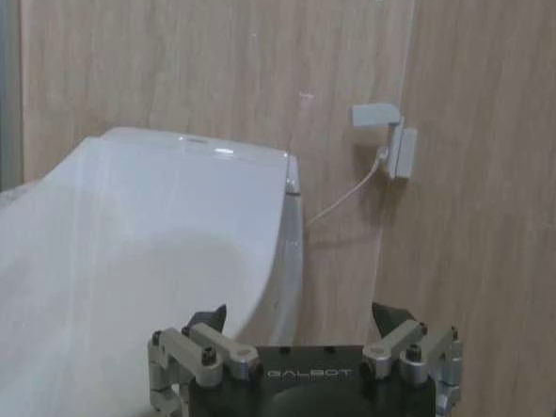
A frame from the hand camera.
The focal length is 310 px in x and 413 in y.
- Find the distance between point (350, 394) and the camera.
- About 118 mm.
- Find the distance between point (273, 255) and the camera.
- About 392 mm.
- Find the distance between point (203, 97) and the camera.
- About 860 mm.
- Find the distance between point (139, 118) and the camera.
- About 874 mm.
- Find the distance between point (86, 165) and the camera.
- About 508 mm.
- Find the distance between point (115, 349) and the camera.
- About 277 mm.
